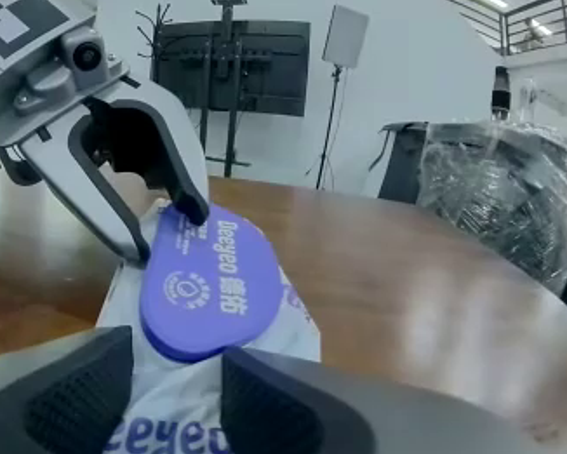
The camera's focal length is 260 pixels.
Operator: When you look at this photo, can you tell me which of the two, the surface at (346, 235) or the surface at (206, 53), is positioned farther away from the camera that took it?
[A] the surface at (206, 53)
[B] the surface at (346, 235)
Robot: [A] the surface at (206, 53)
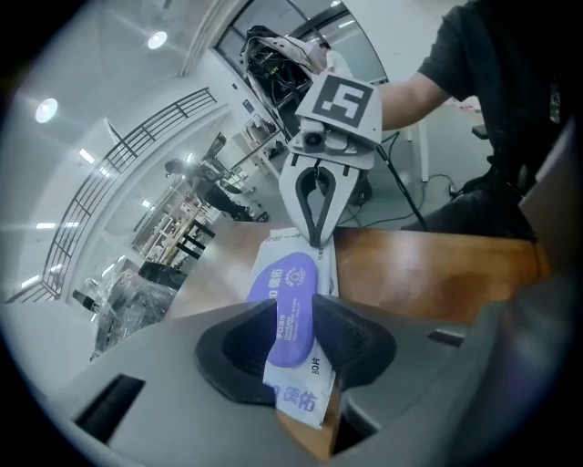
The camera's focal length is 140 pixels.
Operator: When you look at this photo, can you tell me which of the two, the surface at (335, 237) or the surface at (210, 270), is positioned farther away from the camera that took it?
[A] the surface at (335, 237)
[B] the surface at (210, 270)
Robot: [B] the surface at (210, 270)
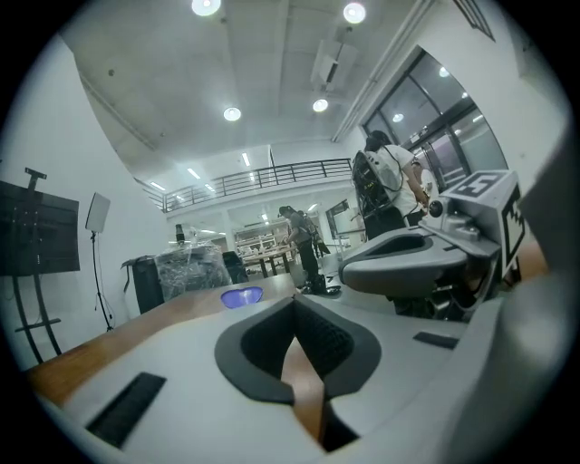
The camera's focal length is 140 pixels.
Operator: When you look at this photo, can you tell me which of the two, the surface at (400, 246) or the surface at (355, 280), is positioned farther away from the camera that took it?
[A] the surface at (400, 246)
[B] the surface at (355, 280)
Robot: [A] the surface at (400, 246)
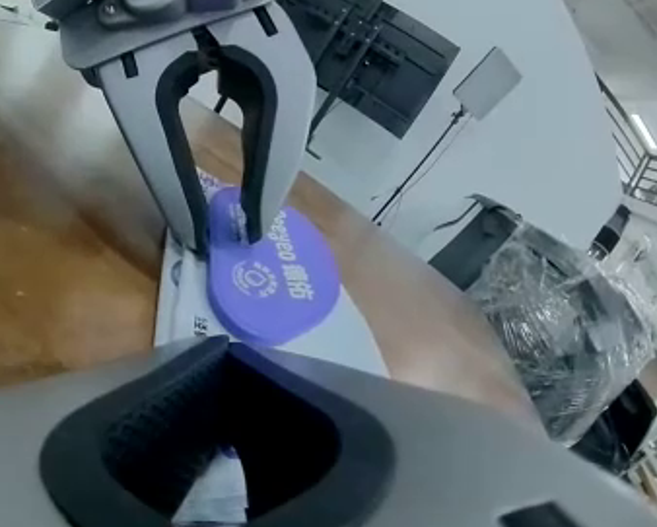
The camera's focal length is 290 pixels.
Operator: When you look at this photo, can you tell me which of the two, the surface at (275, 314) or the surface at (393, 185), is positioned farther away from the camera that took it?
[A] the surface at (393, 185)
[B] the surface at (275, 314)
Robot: [A] the surface at (393, 185)
